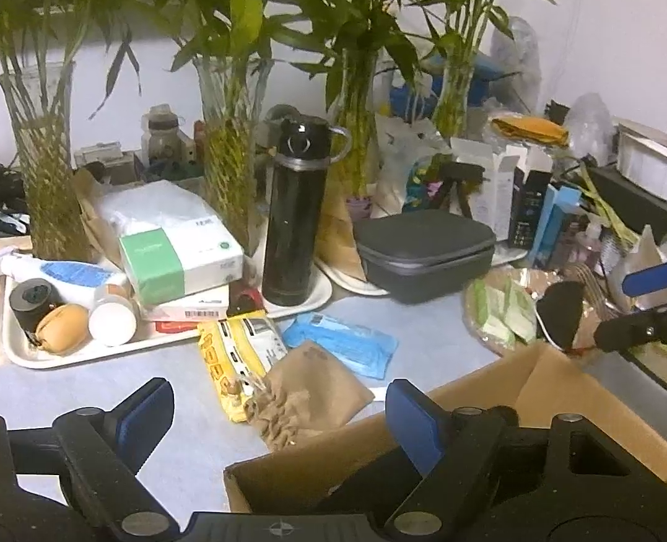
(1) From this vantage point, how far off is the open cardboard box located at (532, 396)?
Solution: 333 millimeters.
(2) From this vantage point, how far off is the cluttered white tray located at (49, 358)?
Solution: 425 millimeters.
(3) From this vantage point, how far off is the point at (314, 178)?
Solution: 515 millimeters.
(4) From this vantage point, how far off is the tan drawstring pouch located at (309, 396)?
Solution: 427 millimeters.
